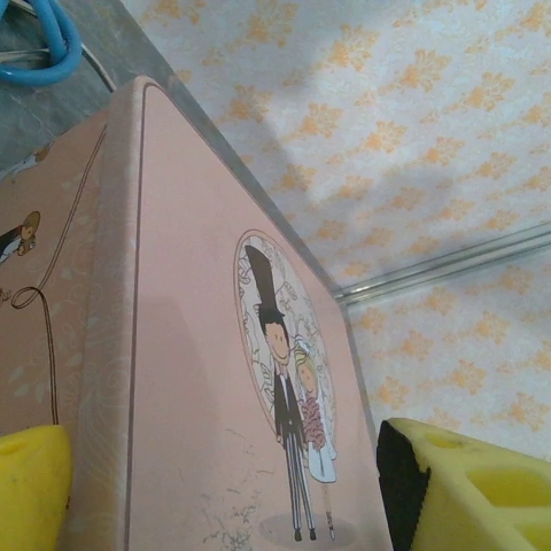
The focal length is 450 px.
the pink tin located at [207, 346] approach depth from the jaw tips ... 0.05 m.
